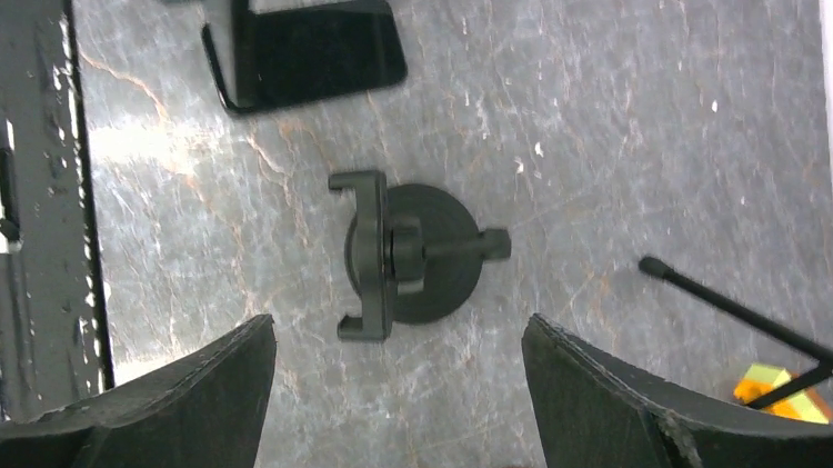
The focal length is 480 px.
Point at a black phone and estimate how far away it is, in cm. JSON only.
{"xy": [293, 56], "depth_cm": 36.0}
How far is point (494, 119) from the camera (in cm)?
41.0
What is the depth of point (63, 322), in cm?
32.8
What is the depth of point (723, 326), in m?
0.473
